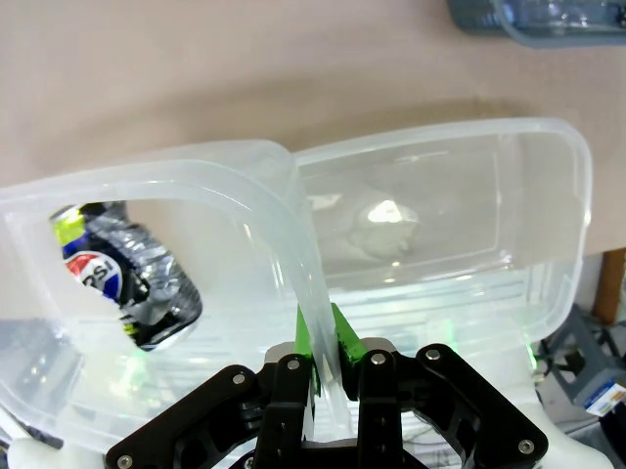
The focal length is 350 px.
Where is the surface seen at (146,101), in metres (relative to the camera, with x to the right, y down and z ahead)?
(-0.166, -0.139, 0.306)

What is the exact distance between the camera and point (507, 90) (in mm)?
271

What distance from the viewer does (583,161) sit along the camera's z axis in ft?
0.662

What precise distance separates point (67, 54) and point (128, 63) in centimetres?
8.9

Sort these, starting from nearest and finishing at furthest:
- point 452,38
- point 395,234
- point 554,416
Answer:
point 452,38
point 395,234
point 554,416

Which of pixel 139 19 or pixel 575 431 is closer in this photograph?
pixel 139 19

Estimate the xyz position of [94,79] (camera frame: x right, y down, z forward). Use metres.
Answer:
(-0.230, -0.171, 0.296)

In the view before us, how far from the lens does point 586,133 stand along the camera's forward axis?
0.275 m

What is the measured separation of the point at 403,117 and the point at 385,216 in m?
0.099

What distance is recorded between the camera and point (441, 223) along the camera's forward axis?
34.2cm

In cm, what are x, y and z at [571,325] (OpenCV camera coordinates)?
(122.7, 40.1, 133.8)

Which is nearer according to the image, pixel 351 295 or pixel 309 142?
pixel 309 142

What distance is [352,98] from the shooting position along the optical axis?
0.962ft

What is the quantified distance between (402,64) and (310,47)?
81 mm

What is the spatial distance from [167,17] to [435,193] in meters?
0.308

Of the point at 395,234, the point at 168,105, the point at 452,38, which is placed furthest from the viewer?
the point at 395,234

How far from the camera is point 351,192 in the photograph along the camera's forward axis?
33.6cm

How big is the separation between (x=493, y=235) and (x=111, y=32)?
1.472ft

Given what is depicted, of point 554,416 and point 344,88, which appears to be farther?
point 554,416

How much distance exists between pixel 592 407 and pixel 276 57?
69.47 inches

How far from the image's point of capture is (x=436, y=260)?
36.3 centimetres

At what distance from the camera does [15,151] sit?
342 millimetres

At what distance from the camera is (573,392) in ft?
3.847
